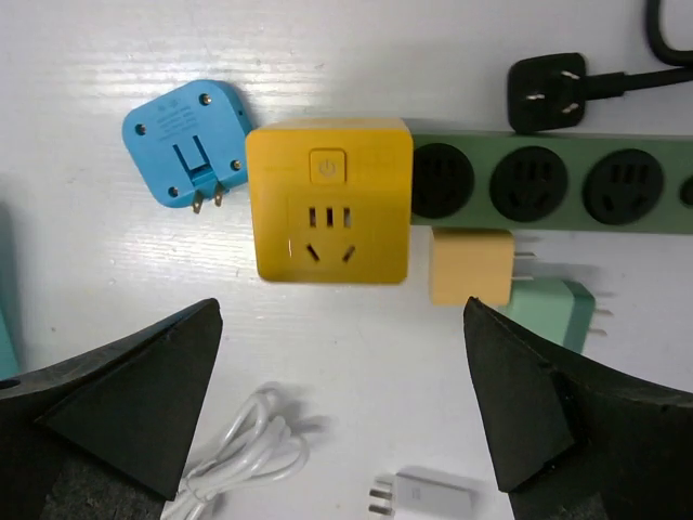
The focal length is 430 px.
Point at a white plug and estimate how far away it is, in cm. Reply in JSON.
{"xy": [407, 497], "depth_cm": 29.5}
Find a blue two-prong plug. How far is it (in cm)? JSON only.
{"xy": [184, 138], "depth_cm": 22.3}
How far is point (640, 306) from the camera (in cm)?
25.5
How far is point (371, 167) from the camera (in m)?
0.15
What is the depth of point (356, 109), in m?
0.23
